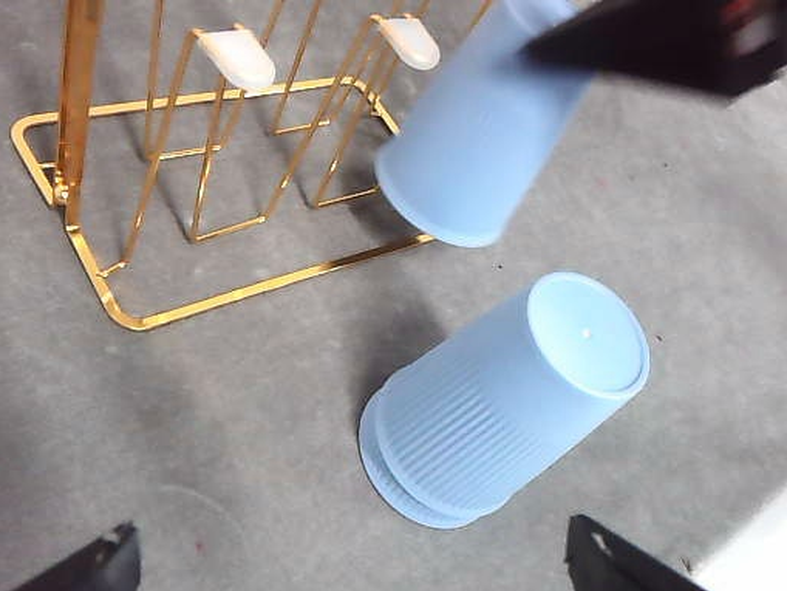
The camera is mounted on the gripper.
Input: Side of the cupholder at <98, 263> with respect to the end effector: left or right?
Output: Left.
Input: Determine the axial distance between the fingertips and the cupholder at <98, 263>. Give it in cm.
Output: 23.1 cm.
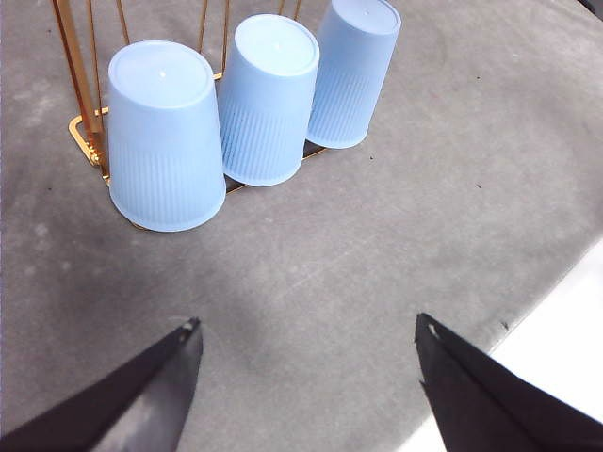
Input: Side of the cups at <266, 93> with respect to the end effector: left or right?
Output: Left.
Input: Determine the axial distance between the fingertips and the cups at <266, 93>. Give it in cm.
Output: 18.5 cm.
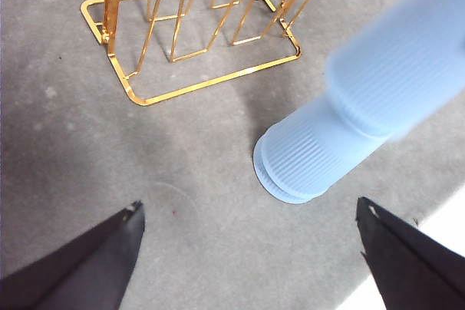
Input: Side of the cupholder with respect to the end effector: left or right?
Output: Left.
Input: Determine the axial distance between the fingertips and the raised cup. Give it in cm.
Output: 9.9 cm.
